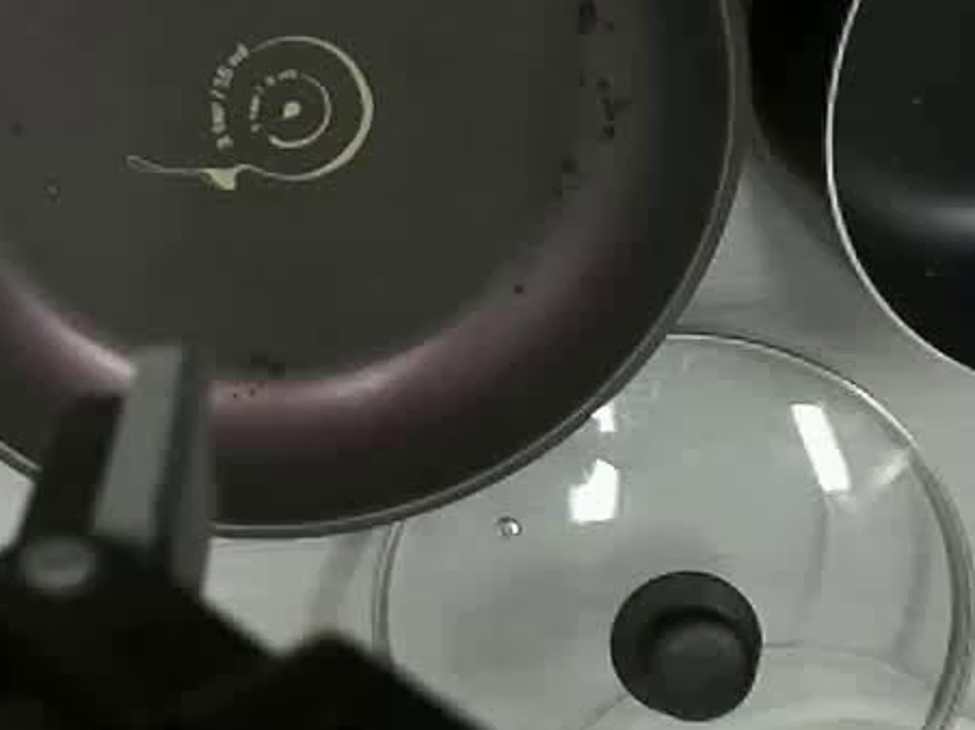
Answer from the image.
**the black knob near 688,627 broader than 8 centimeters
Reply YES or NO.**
NO

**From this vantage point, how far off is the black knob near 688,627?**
24.6 inches

